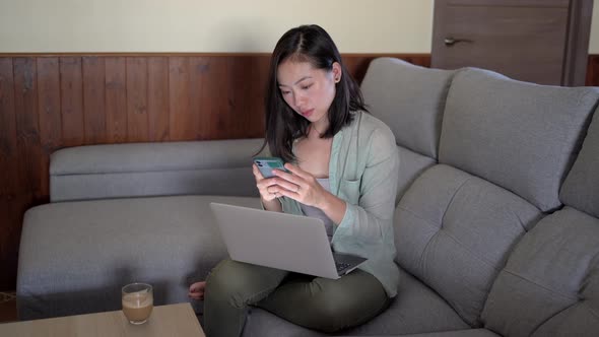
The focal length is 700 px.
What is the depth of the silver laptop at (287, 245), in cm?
166.8
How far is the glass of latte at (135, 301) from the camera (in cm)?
158.4
